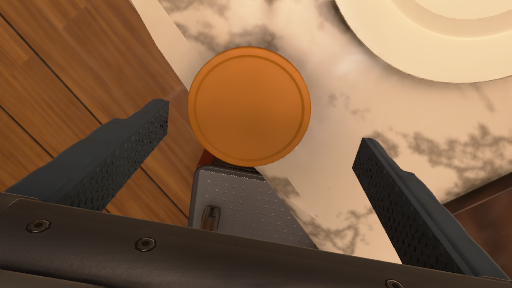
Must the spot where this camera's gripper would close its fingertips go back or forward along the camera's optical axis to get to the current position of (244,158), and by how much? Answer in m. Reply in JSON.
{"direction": "forward", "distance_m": 0.043}

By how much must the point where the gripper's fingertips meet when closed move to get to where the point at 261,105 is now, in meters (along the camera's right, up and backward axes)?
(-0.001, 0.023, -0.025)

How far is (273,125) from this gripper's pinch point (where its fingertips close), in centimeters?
3.3

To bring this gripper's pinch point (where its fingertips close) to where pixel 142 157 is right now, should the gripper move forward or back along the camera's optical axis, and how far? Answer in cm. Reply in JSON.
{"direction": "back", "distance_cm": 4.1}

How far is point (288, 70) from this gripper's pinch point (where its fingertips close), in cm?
5.1

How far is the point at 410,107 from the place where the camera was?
294 millimetres

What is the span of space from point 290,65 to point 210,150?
0.09 m

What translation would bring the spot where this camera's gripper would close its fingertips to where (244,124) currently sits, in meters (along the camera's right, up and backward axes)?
(-0.014, 0.009, -0.032)

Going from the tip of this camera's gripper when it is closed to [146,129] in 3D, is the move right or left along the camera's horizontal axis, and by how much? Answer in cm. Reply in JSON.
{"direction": "left", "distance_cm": 6.4}

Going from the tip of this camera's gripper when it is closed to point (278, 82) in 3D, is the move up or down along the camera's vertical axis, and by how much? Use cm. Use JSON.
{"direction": "up", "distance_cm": 3.9}

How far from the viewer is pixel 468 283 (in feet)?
0.26

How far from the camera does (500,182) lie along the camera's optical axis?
12.19 inches

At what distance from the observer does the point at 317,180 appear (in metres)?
0.33

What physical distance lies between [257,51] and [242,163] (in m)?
0.09

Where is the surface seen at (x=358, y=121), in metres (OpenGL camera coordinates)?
(0.100, 0.022, -0.301)

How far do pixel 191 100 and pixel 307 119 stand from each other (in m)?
0.09

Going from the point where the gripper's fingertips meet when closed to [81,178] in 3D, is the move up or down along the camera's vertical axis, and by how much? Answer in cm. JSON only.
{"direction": "down", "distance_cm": 1.8}

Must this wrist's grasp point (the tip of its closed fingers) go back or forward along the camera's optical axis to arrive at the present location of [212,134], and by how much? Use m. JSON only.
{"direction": "forward", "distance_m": 0.036}

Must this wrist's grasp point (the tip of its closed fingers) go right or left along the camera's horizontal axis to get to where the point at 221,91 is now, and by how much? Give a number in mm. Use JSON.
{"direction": "left", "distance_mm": 31}

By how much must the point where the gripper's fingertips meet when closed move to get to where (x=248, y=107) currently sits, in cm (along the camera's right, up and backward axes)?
(-1.1, 2.2, -2.6)
